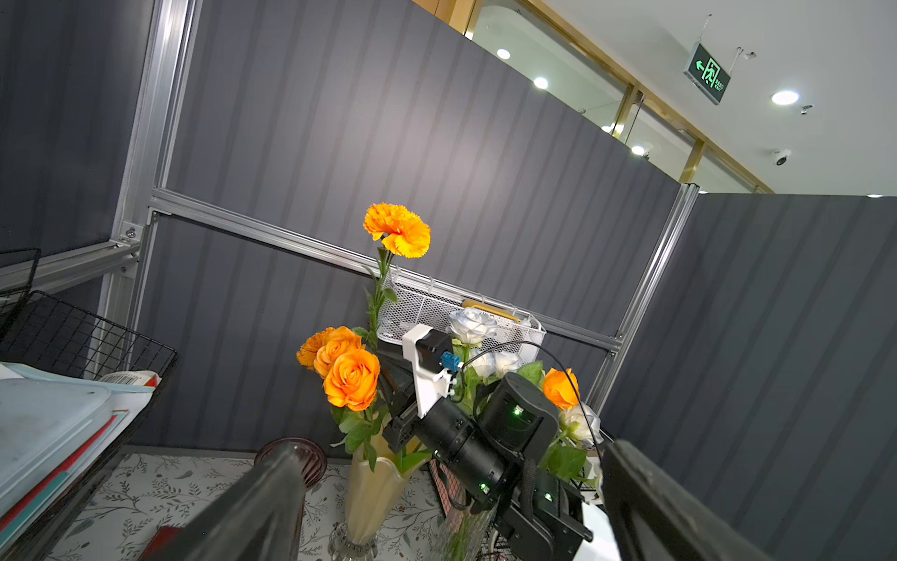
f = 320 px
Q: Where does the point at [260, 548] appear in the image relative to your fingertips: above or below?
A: In the image, the point at [260, 548] is below the fingertips.
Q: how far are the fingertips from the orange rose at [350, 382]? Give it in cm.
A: Around 30.4 cm to the orange rose at [350, 382].
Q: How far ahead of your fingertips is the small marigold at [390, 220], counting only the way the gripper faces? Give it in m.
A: Looks like 0.303 m.
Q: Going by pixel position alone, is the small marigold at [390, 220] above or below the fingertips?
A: In the photo, the small marigold at [390, 220] is above the fingertips.
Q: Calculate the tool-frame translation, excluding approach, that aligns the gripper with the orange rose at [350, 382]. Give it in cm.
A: It's 11.4 cm to the left and 18.0 cm down.
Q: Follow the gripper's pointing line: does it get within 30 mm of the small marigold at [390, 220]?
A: No.
